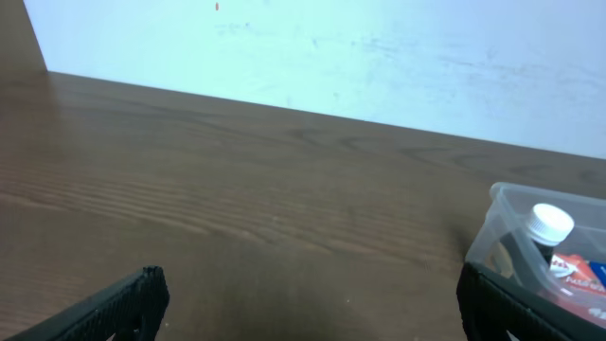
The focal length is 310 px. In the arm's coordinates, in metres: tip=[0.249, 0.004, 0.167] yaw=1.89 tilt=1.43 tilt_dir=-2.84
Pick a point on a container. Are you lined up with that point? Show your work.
Container: pixel (516, 198)
Spot straight below the gripper: below the image
Error right in the image: about 0.229 m
Error up in the image: about 0.181 m
Image right, in the arm's axes = (cos(yaw), sin(yaw)) = (cos(1.89), sin(1.89)) = (-0.314, 0.949)
Image up, in the arm's axes = (-sin(yaw), cos(yaw)) = (-0.949, -0.314)
Move = error right * image right + error up * image up = 0.229 * (-0.314, 0.949) + 0.181 * (-0.949, -0.314) = (-0.244, 0.160) m
New position = tip + move = (0.249, 0.004) + (-0.244, 0.160) = (0.005, 0.164) m
Distance to move = sqrt((-0.244)^2 + 0.160^2) = 0.292 m
Lined up (within 0.02 m)? 0.292 >= 0.02, so no
